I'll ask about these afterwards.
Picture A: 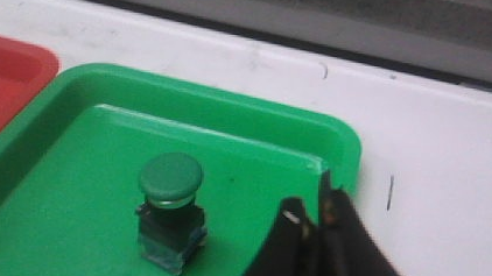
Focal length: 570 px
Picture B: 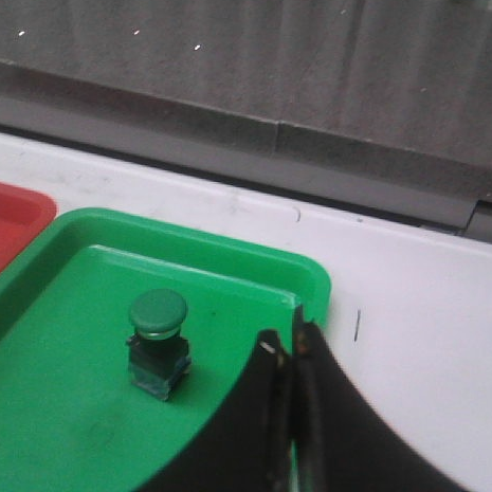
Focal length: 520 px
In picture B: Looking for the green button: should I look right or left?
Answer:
Left.
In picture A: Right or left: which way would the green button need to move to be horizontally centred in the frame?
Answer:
Right.
